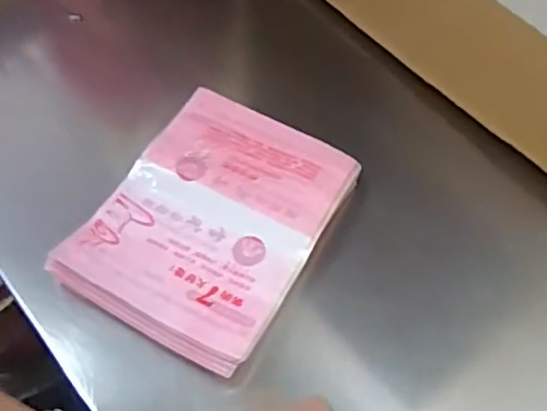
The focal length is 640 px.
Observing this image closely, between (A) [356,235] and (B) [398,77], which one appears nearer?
(B) [398,77]

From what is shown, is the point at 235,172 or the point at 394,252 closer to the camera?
the point at 235,172

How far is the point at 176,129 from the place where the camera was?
426 mm

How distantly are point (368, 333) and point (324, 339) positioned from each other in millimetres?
54

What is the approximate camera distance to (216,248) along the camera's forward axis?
0.385m

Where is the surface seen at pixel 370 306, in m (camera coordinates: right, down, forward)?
(0.112, 0.116, 0.735)

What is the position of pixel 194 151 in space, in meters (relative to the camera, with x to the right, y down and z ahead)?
(-0.051, -0.035, 0.414)

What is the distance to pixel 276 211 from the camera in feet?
1.288

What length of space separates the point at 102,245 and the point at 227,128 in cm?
11.5

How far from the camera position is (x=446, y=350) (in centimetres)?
72.1

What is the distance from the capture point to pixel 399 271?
0.702 m

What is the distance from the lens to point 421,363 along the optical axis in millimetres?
739

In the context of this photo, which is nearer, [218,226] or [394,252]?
[218,226]

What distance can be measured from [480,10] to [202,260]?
29.8 cm

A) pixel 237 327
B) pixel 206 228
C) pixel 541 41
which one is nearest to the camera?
pixel 237 327

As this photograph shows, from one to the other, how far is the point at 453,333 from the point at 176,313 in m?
0.445

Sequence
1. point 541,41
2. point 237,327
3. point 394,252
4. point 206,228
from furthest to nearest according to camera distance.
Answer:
point 394,252, point 541,41, point 206,228, point 237,327

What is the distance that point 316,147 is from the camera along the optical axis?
0.423 metres

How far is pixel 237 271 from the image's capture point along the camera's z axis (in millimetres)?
376

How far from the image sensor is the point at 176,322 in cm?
35.0

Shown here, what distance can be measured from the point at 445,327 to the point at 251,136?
15.63 inches

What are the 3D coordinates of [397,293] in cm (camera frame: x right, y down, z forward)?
(14.0, 10.0, 71.8)

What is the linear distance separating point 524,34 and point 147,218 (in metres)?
0.319
